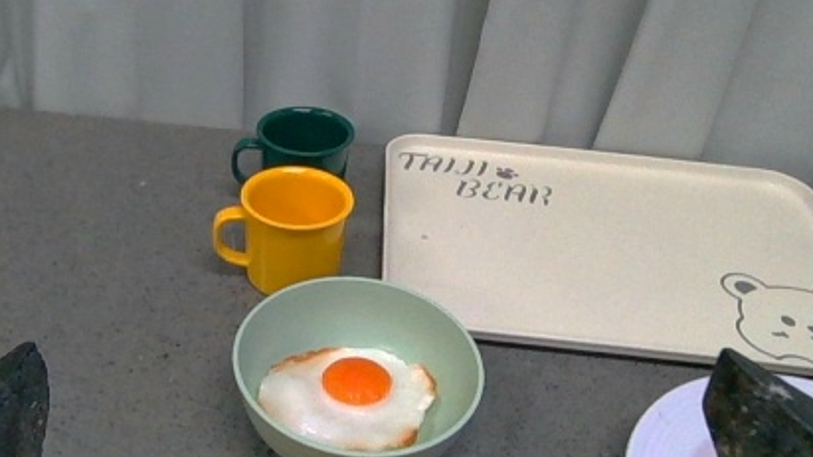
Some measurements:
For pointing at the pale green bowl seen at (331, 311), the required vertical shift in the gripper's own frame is down.
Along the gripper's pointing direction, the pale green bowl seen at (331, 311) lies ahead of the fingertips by 31.4 cm.
